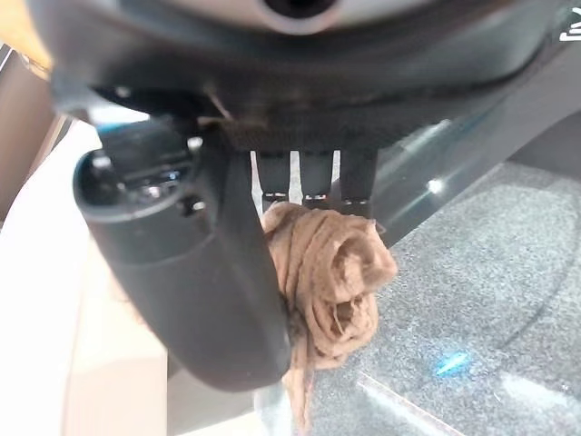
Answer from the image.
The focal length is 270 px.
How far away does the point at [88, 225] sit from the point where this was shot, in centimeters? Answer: 6.1 centimeters
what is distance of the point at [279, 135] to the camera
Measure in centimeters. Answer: 6.7 centimeters
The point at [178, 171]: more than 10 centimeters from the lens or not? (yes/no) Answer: No
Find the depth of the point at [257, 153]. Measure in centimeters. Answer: 12.7 centimeters
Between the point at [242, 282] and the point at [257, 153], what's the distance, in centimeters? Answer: 6.9 centimeters
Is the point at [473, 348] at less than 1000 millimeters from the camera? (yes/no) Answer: Yes
